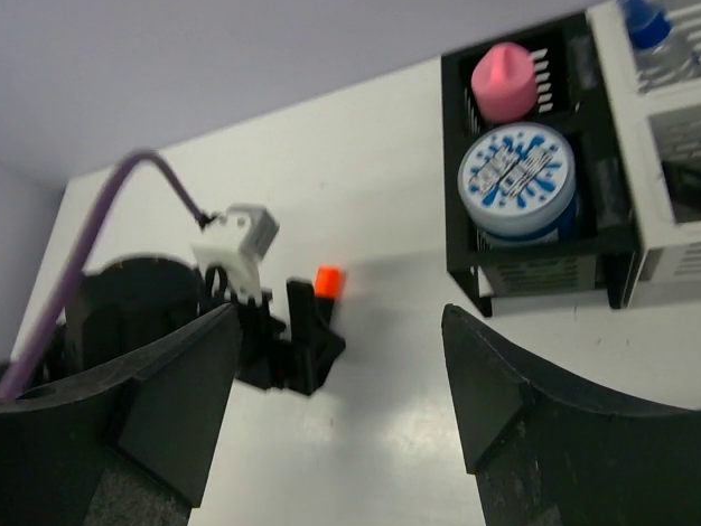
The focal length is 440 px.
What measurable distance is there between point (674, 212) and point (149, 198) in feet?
2.218

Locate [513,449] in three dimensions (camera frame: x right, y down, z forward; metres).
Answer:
(0.031, 0.035, 0.082)

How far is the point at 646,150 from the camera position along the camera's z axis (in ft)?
0.824

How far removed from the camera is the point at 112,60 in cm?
56.5

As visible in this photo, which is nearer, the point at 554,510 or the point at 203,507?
the point at 554,510

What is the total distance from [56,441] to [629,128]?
0.309 metres

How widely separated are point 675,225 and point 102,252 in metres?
0.739

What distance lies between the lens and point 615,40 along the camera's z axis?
28.5 cm

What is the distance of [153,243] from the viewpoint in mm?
647

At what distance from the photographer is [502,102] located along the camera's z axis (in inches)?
11.69

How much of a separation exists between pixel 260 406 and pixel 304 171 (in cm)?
28.5

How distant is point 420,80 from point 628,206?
341 millimetres

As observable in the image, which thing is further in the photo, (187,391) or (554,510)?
(187,391)

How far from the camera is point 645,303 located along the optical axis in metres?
0.336

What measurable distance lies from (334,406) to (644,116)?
1.122 ft

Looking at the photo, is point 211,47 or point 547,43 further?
point 211,47

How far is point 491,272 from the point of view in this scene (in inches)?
12.17

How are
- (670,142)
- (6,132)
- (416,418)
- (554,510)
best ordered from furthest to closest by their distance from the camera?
(6,132)
(416,418)
(670,142)
(554,510)

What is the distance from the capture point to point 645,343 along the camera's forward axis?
1.073 feet

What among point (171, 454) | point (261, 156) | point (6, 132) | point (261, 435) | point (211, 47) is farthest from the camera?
point (6, 132)

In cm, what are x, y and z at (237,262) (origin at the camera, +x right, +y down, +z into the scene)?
(-8.2, -0.1, 32.1)

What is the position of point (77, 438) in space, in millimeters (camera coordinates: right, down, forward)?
(-40, 26, 65)

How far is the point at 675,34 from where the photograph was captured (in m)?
0.292
